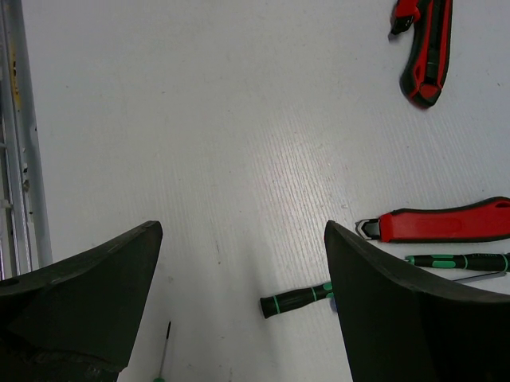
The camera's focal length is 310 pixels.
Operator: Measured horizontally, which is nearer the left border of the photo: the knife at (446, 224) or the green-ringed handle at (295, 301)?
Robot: The green-ringed handle
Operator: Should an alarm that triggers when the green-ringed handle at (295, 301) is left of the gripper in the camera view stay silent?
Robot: Yes
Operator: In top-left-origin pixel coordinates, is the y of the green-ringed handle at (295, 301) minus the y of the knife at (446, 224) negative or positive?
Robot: Positive
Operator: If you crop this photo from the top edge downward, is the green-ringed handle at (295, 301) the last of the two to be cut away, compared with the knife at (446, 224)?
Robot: Yes
